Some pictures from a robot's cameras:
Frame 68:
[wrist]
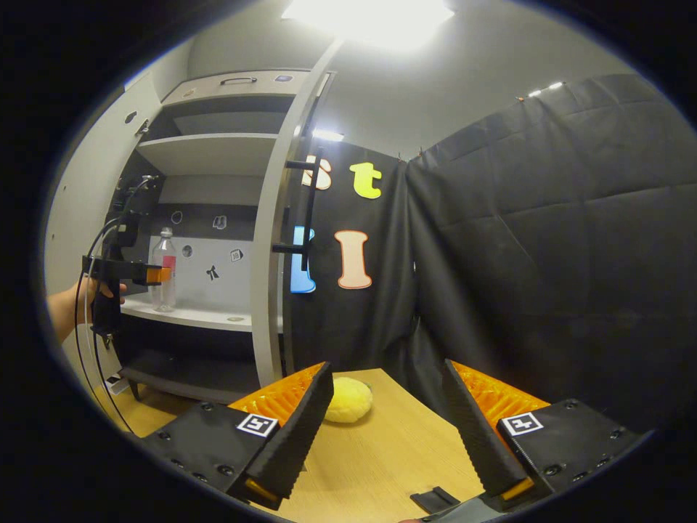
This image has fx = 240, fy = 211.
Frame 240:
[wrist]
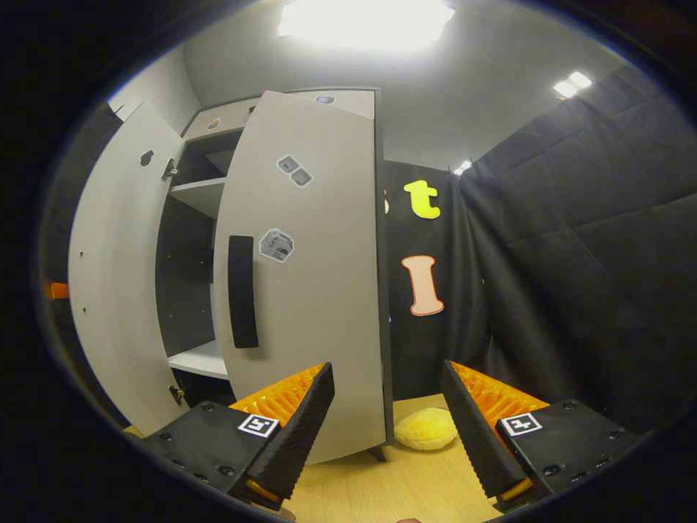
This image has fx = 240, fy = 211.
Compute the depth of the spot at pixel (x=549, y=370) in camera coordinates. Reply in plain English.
The depth is 540 mm.
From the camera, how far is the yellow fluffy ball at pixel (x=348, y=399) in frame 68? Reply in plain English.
About 507 mm from the camera.
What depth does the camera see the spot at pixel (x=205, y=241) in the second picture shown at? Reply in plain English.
The camera is 696 mm from the spot at pixel (x=205, y=241) in the second picture shown.
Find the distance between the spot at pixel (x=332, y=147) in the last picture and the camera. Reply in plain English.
Approximately 395 mm.
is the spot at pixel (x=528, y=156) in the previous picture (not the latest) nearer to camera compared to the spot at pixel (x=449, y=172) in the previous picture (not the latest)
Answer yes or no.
Yes.
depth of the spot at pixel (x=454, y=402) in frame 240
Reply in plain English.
The camera is 102 mm from the spot at pixel (x=454, y=402) in frame 240.
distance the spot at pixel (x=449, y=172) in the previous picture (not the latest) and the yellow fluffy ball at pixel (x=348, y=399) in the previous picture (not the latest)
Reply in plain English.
I get 1093 mm.
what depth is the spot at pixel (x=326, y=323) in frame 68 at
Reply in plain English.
965 mm.
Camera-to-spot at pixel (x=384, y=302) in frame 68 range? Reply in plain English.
The depth is 1068 mm.
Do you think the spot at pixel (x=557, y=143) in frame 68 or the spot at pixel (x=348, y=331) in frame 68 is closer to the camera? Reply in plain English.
The spot at pixel (x=557, y=143) in frame 68, by the look of it.
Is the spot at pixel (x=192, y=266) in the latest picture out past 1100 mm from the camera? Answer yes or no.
No.
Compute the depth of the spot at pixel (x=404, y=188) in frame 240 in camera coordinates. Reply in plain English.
Roughly 1102 mm.
